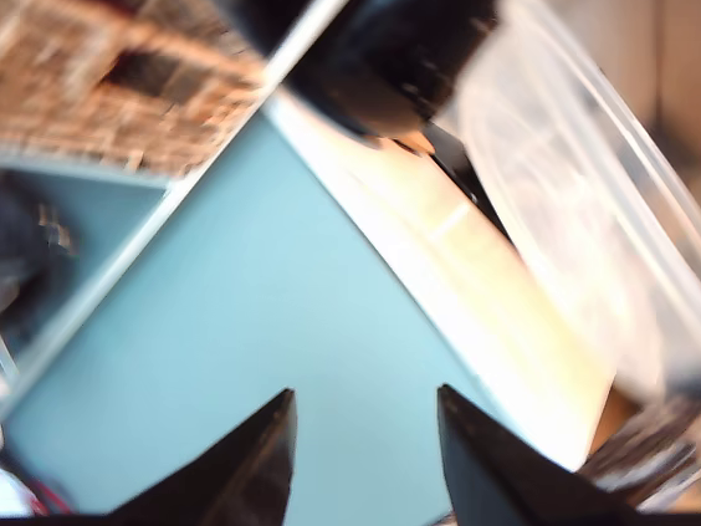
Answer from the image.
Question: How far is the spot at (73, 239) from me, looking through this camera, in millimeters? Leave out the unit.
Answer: 572

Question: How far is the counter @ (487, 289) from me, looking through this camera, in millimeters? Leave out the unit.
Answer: 549

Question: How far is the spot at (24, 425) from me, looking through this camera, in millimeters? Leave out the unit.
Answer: 708

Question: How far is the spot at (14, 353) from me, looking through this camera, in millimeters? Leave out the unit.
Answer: 602

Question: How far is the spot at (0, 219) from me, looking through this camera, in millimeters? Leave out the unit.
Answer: 550

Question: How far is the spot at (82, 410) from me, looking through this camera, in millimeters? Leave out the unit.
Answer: 657

